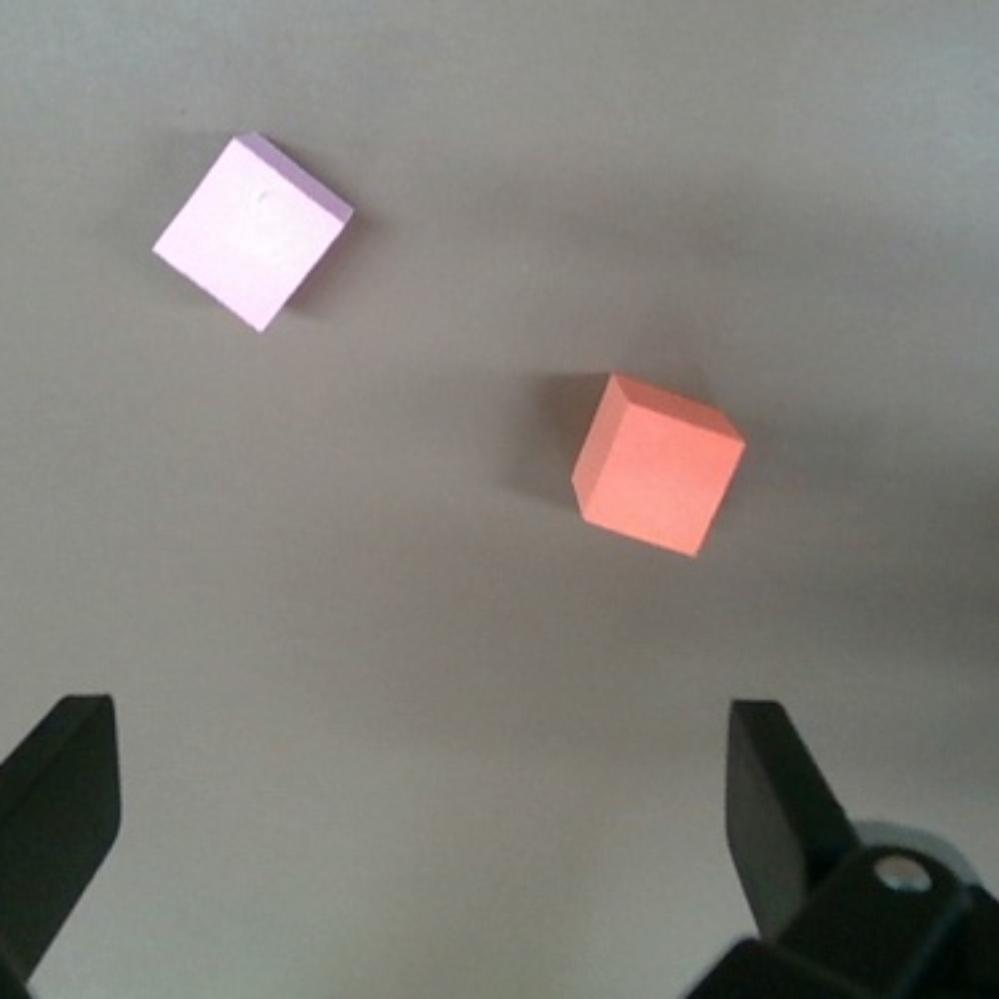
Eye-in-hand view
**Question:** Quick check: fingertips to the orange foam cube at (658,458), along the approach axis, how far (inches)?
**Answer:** 12.8 inches

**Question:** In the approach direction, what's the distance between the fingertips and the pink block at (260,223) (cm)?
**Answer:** 30.1 centimeters

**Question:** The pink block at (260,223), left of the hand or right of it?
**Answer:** left

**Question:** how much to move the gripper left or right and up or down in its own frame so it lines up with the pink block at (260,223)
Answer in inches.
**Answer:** 3.5 inches to the left, 4.0 inches up

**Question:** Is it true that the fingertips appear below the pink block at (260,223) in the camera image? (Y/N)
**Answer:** Y

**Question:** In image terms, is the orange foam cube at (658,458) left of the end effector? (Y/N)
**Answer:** N

